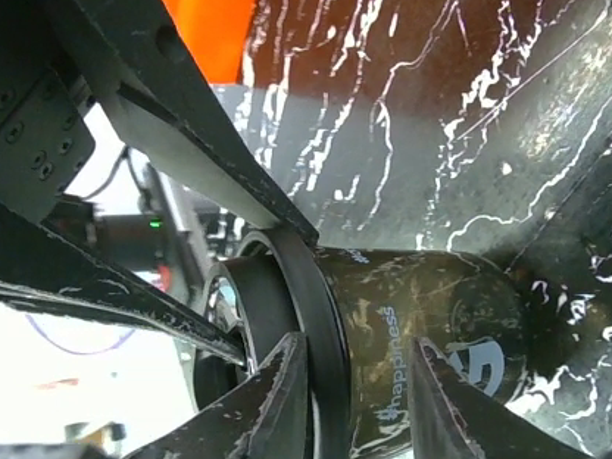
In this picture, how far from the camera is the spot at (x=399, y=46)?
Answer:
27.6 centimeters
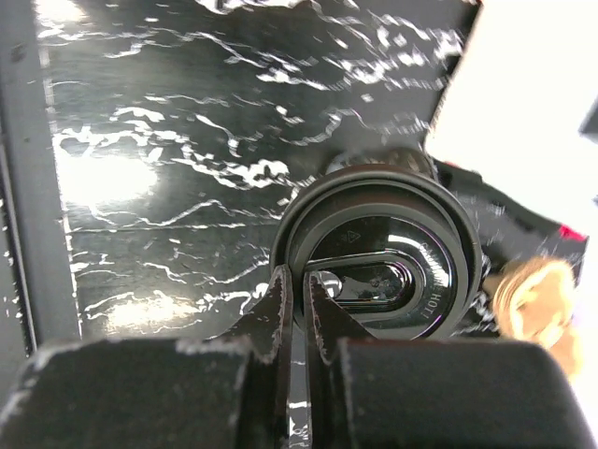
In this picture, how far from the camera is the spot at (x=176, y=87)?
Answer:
32.2 centimeters
